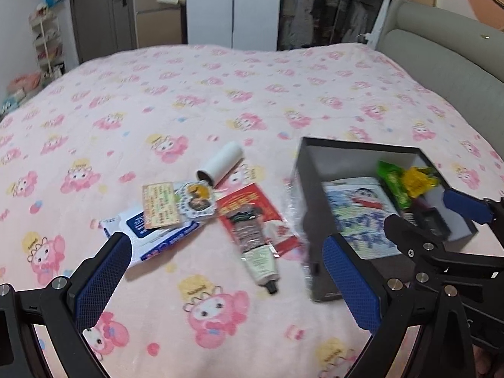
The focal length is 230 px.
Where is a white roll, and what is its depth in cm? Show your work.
Location: (223, 164)
Opposite edges: (213, 156), (229, 173)
Size in pixels = √((229 - 213)² + (173 - 156)²) = 23 px
Physical size ≈ 4.1 cm
Depth = focal length · physical size / size in pixels = 230 · 4.1 / 23 = 41.0 cm
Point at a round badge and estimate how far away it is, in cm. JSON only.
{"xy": [196, 200], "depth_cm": 37.4}
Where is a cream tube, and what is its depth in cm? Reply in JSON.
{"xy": [257, 251], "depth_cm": 30.2}
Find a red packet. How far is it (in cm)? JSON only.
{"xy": [255, 202], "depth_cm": 38.3}
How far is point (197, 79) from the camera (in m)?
0.81
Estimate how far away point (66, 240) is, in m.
0.29
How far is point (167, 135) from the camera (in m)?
0.52
